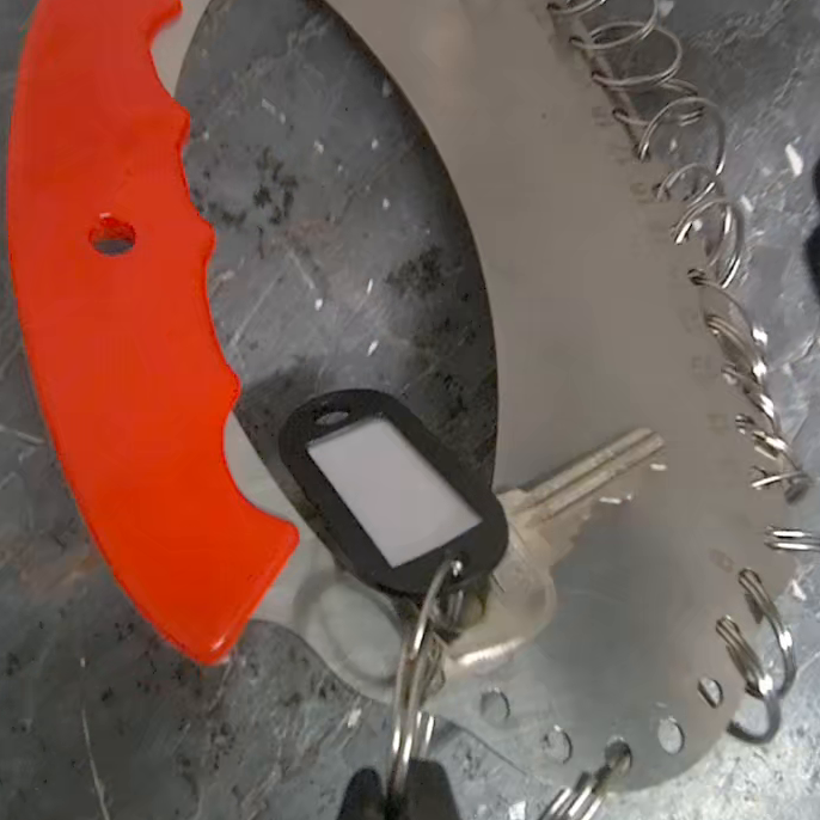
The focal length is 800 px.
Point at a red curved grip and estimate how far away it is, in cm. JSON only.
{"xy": [109, 236], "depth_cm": 15.0}
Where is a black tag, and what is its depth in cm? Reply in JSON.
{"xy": [404, 509], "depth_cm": 14.0}
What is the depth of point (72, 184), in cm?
14.5
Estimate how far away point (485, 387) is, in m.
0.158
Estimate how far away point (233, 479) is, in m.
0.136
